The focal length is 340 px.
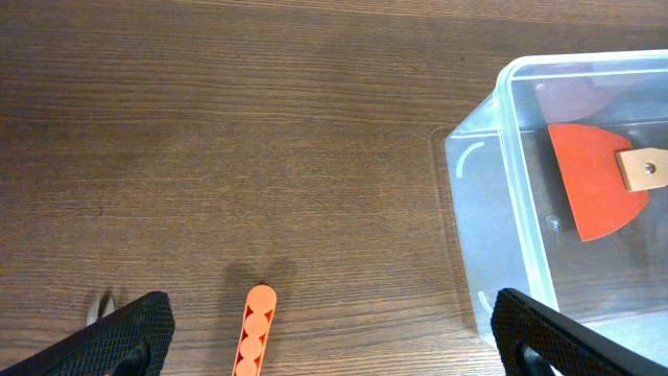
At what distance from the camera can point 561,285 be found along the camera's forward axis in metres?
0.27

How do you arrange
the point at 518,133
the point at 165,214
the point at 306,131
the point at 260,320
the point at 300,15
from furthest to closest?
the point at 300,15, the point at 306,131, the point at 165,214, the point at 260,320, the point at 518,133

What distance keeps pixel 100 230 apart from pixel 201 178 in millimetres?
78

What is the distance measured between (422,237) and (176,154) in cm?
19.8

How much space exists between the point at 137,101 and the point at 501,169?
0.26 metres

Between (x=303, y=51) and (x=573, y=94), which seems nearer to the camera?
(x=573, y=94)

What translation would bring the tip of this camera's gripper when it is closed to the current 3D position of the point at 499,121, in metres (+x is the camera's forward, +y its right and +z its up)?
(0.089, 0.090, 0.070)

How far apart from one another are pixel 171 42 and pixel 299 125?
12.6cm

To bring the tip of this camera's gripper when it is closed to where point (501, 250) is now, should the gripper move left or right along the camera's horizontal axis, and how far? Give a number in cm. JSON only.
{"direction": "right", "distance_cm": 10.5}

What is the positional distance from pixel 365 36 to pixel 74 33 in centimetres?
23.6

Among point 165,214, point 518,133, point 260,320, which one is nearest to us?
point 518,133

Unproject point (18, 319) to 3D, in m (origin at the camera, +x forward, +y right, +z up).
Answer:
(0.222, -0.209, -0.086)

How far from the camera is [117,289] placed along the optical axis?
232 mm

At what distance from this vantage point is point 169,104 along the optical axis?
263mm

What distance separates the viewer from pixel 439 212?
0.883ft

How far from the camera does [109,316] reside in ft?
0.24

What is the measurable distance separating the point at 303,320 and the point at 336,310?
25mm

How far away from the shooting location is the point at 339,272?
0.25 metres

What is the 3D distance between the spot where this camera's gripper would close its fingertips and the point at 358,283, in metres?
0.16

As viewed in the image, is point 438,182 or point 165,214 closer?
point 165,214

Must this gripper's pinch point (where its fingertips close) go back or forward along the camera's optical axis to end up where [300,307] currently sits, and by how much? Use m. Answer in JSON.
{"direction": "forward", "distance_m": 0.147}

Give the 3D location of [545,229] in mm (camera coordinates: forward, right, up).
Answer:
(276, 172, -33)

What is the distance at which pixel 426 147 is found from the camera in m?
0.28

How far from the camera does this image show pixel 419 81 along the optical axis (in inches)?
11.50

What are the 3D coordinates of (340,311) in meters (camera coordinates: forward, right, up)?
(0.245, 0.004, -0.089)

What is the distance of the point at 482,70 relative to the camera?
30.2 centimetres
